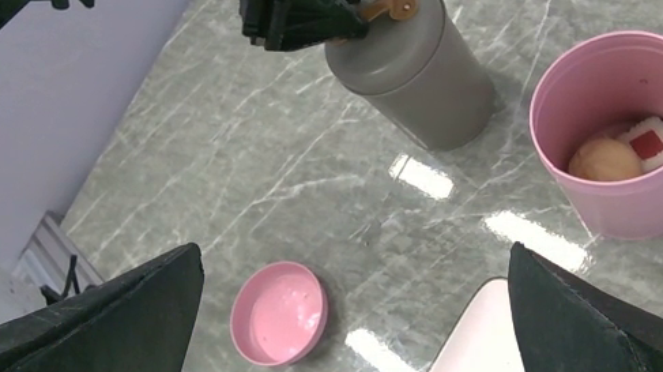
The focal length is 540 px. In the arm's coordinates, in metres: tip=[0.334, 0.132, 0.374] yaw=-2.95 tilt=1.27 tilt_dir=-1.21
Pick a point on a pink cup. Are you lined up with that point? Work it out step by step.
Pink cup: at (620, 195)
Going straight down, the gripper lands at: (573, 343)
Offset right in the image ≈ 0.060 m
Offset up in the image ≈ 0.079 m
Image right, in the arm's axes = (cos(yaw), sin(yaw)) = (cos(-2.95), sin(-2.95)) = (-0.982, -0.190)
Image up, in the arm's axes = (-sin(yaw), cos(yaw)) = (0.190, -0.982)
Move = offset right × image right + offset up × image up = 0.060 × (-0.982, -0.190) + 0.079 × (0.190, -0.982) = (-0.044, -0.089) m
Target = tip + move = (0.334, 0.132) + (-0.044, -0.089) = (0.290, 0.043) m
Length of the move = √((-0.044)² + (-0.089)²) = 0.099 m
Lined up (within 0.02 m)? 0.099 ≥ 0.02, so no
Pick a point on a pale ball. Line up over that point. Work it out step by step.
Pale ball: at (595, 158)
Going straight down, the gripper lands at: (573, 343)
Offset right in the image ≈ 0.042 m
Offset up in the image ≈ 0.139 m
Image right, in the arm's axes = (cos(yaw), sin(yaw)) = (cos(-2.95), sin(-2.95)) = (-0.982, -0.190)
Image up, in the arm's axes = (-sin(yaw), cos(yaw)) = (0.190, -0.982)
Move = offset right × image right + offset up × image up = 0.042 × (-0.982, -0.190) + 0.139 × (0.190, -0.982) = (-0.015, -0.144) m
Target = tip + move = (0.334, 0.132) + (-0.015, -0.144) = (0.319, -0.012) m
Length of the move = √((-0.015)² + (-0.144)²) = 0.145 m
Lined up already (within 0.02 m)? 0.145 ≥ 0.02, so no
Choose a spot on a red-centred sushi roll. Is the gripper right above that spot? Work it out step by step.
Red-centred sushi roll: at (654, 143)
Going straight down, the gripper lands at: (573, 343)
Offset right in the image ≈ 0.086 m
Offset up in the image ≈ 0.151 m
Image right, in the arm's axes = (cos(yaw), sin(yaw)) = (cos(-2.95), sin(-2.95)) = (-0.982, -0.190)
Image up, in the arm's axes = (-sin(yaw), cos(yaw)) = (0.190, -0.982)
Move = offset right × image right + offset up × image up = 0.086 × (-0.982, -0.190) + 0.151 × (0.190, -0.982) = (-0.056, -0.165) m
Target = tip + move = (0.334, 0.132) + (-0.056, -0.165) = (0.278, -0.033) m
Length of the move = √((-0.056)² + (-0.165)²) = 0.174 m
Lined up (within 0.02 m)? 0.174 ≥ 0.02, so no
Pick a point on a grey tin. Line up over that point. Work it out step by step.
Grey tin: at (428, 71)
Going straight down, the gripper lands at: (573, 343)
Offset right in the image ≈ -0.065 m
Offset up in the image ≈ 0.202 m
Image right, in the arm's axes = (cos(yaw), sin(yaw)) = (cos(-2.95), sin(-2.95)) = (-0.982, -0.190)
Image up, in the arm's axes = (-sin(yaw), cos(yaw)) = (0.190, -0.982)
Move = offset right × image right + offset up × image up = -0.065 × (-0.982, -0.190) + 0.202 × (0.190, -0.982) = (0.102, -0.186) m
Target = tip + move = (0.334, 0.132) + (0.102, -0.186) = (0.436, -0.054) m
Length of the move = √(0.102² + (-0.186)²) = 0.212 m
Lined up already (within 0.02 m)? 0.212 ≥ 0.02, so no
